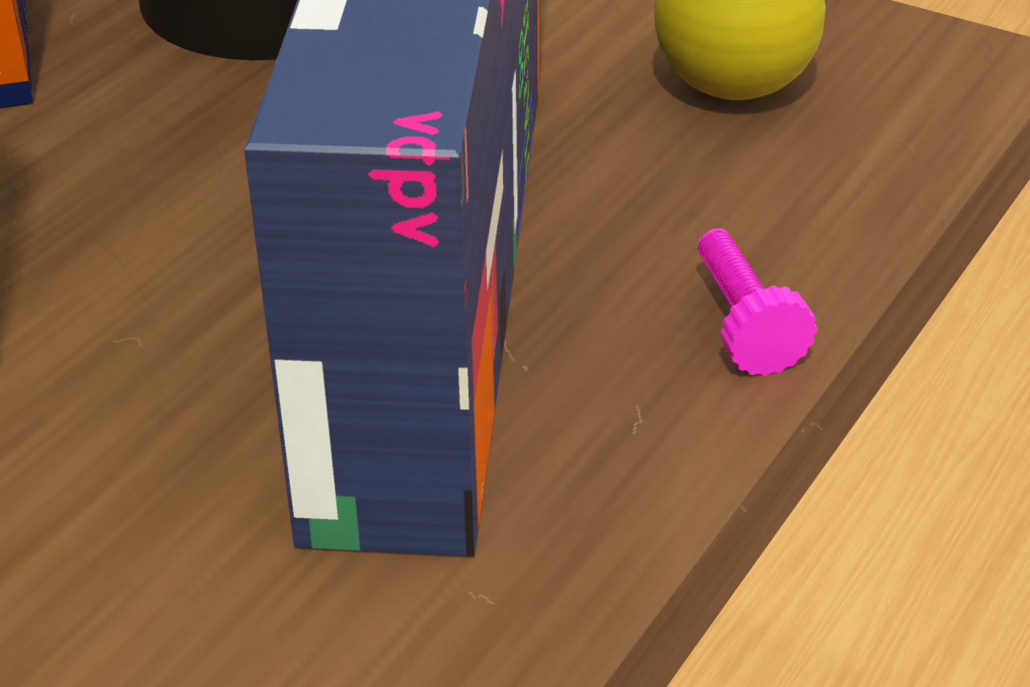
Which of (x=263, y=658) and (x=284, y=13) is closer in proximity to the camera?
(x=263, y=658)

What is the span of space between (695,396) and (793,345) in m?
0.02

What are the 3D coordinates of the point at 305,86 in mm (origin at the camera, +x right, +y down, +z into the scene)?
(-35, -43, 304)

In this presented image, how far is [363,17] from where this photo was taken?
32.2 centimetres

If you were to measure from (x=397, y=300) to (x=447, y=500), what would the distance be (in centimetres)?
4.7

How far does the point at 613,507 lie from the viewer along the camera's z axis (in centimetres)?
35.6

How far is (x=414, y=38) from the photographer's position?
316 mm

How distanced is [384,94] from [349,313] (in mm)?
37

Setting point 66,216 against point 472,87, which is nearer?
point 472,87

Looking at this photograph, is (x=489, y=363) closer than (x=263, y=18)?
Yes

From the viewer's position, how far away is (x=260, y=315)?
404 mm

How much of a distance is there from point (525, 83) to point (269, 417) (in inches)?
4.06

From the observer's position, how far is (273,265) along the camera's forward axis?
0.30 meters

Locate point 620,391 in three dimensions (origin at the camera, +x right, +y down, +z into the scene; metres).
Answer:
(0.022, 0.010, 0.383)

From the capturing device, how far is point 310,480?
33.6 cm

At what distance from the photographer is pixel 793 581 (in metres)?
1.29

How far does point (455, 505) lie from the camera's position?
337mm
